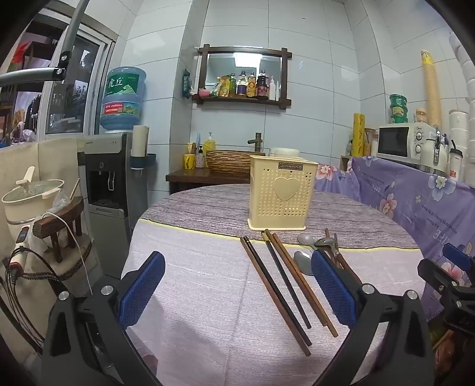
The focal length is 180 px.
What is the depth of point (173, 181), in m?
1.021
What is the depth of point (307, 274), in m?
0.246
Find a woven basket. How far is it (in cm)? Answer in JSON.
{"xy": [221, 161], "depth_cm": 103.1}
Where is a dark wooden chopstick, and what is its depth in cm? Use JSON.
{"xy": [279, 304], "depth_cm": 18.8}
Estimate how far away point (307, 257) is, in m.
0.272
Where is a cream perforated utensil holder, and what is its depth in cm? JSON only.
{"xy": [281, 183], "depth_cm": 36.0}
